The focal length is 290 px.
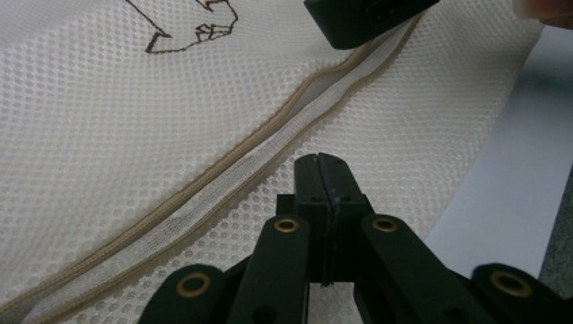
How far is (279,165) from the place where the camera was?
117mm

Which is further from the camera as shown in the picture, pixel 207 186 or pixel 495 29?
pixel 495 29

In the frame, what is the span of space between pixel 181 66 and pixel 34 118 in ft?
0.227

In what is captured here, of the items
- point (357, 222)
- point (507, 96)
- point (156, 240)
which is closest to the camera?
point (357, 222)

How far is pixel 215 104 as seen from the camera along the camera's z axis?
0.139 m

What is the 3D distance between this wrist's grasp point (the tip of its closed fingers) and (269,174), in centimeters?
1.7

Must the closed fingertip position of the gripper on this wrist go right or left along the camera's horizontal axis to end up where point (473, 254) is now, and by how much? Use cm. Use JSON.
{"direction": "right", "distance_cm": 6.3}

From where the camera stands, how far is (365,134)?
0.139 m

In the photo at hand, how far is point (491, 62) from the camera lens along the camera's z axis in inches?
6.34

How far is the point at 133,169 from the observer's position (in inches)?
4.68

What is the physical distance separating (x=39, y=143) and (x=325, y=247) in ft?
0.421

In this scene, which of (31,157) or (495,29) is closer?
(31,157)

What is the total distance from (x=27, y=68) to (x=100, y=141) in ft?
0.202

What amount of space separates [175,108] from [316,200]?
92mm

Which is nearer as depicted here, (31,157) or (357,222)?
(357,222)

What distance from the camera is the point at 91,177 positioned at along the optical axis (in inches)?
4.62

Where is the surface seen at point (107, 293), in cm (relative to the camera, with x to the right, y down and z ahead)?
(-5.9, 4.3, 9.5)

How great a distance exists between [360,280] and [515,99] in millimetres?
145

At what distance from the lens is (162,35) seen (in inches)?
6.34

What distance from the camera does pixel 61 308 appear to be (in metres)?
0.092

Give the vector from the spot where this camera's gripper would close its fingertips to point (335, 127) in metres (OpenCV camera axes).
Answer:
(0.014, -0.024, 0.026)

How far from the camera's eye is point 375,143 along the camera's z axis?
136mm

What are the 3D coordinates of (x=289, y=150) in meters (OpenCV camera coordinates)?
(0.001, -0.005, 0.128)

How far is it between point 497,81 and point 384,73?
0.061 metres

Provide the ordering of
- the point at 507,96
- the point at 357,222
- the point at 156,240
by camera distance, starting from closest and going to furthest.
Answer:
the point at 357,222 < the point at 156,240 < the point at 507,96

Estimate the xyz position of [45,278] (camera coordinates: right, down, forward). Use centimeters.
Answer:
(-7.7, 3.7, 9.3)

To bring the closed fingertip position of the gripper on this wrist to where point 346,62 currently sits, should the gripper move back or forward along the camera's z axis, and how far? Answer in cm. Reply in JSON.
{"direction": "forward", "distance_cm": 3.9}
